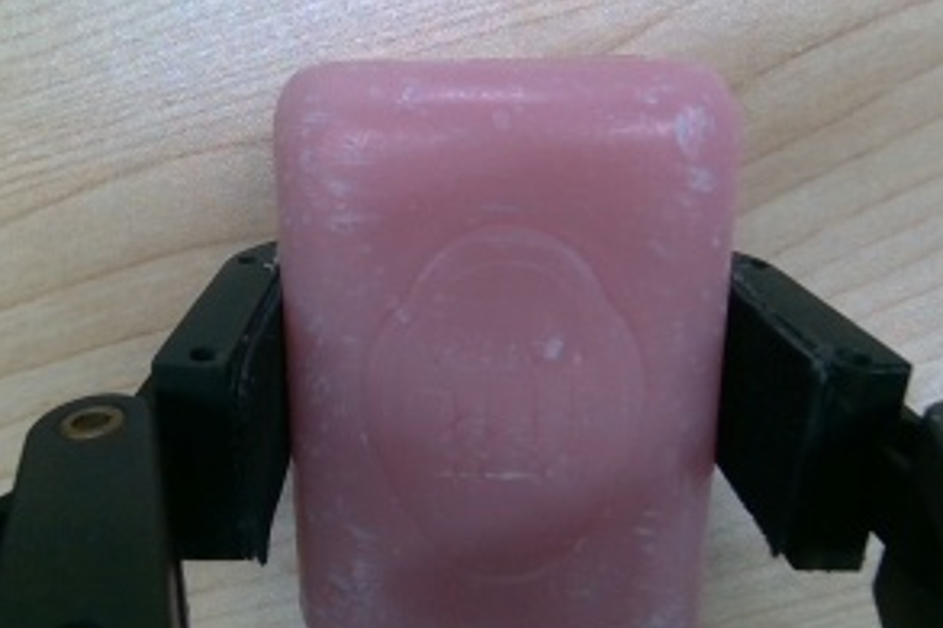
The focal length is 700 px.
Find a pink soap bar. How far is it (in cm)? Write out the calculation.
Position in the image: (510, 188)
Edge pixels: (291, 362), (719, 362)
Apparent span = 719 - 291 = 428 px
Real span ≈ 4.7 cm
Distance from the camera = focal length · real span / apparent span = 700 · 4.7 / 428 = 7.7 cm
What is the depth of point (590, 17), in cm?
9.9
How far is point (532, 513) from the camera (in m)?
0.077
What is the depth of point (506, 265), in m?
0.072
